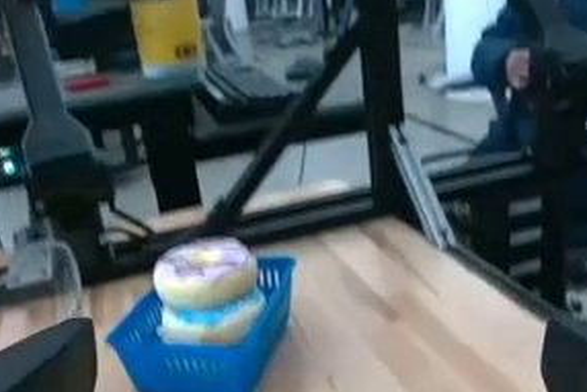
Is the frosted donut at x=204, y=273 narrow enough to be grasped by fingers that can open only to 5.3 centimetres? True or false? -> false
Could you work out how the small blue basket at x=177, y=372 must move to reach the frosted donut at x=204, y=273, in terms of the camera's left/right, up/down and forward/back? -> right: 1.9 centimetres, then up: 7.2 centimetres, then forward: 1.0 centimetres
